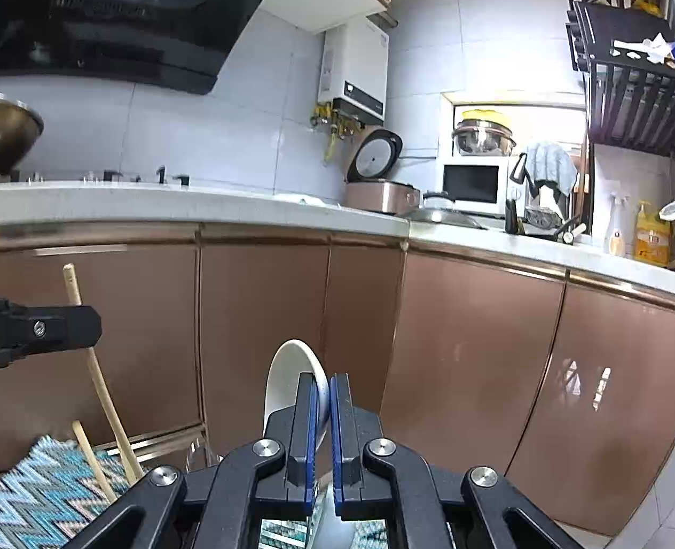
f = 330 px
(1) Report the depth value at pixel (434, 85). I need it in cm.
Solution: 138.0 cm.
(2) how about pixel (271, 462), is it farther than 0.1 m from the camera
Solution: No.
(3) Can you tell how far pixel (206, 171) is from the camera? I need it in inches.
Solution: 39.4 in.
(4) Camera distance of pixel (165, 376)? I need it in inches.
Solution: 17.1 in.
